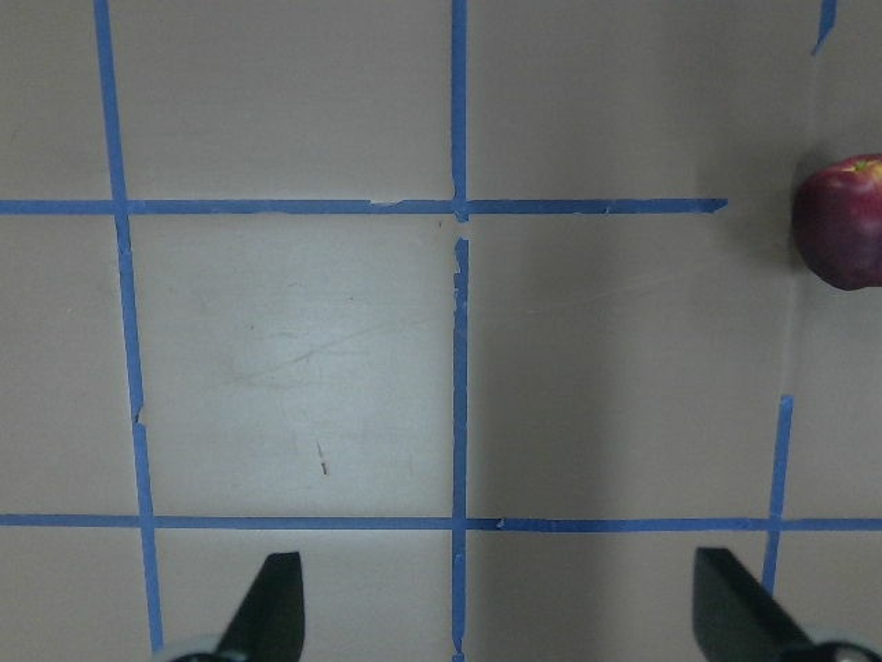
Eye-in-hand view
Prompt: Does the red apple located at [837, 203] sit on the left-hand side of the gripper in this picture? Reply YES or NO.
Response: NO.

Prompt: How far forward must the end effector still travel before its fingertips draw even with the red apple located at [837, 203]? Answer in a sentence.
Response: Moving straight along its axis, the tool tip reaches the level of the red apple located at [837, 203] after 0.244 meters.

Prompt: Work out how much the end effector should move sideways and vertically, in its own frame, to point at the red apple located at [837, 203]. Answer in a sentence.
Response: The sideways and vertical offset from the gripper's axis to the red apple located at [837, 203] is 0.225 meters right and 0.110 meters up.

